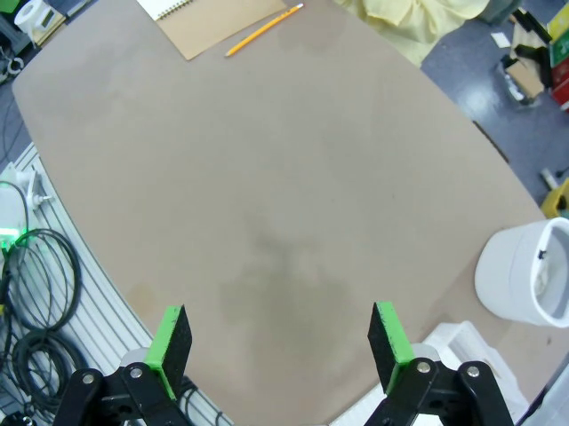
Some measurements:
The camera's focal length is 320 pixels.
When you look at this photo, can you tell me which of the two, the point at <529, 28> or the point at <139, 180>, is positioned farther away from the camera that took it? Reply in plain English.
In terms of distance to the camera, between the point at <529, 28> and the point at <139, 180> the larger belongs to the point at <529, 28>.
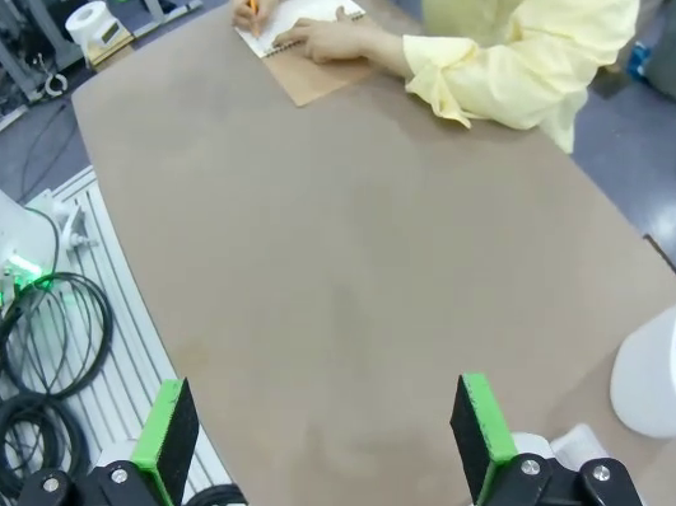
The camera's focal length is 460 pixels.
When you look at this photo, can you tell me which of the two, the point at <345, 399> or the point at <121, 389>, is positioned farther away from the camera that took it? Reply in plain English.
In terms of distance to the camera, between the point at <345, 399> and the point at <121, 389> the larger belongs to the point at <121, 389>.
